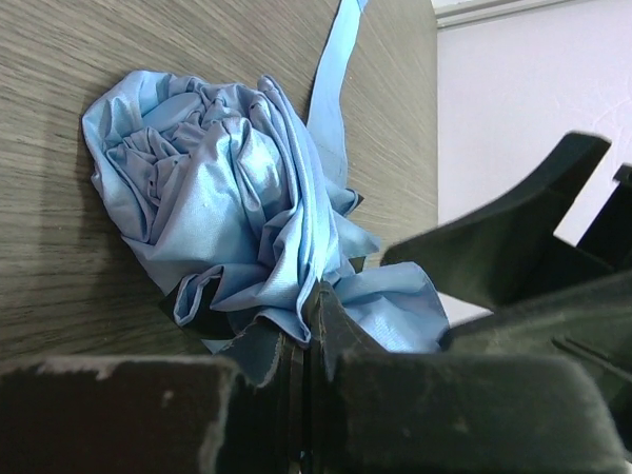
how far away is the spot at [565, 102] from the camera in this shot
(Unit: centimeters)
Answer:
Approx. 66.1 centimeters.
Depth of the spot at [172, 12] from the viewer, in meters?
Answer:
Approx. 0.144 meters.
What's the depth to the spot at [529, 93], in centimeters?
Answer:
Approx. 68.4 centimeters.
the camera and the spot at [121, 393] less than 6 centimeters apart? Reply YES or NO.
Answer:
YES.
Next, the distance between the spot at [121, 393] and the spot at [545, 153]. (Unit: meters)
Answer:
Approx. 0.758 meters.
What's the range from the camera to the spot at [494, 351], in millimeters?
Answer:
Approx. 123 millimeters.
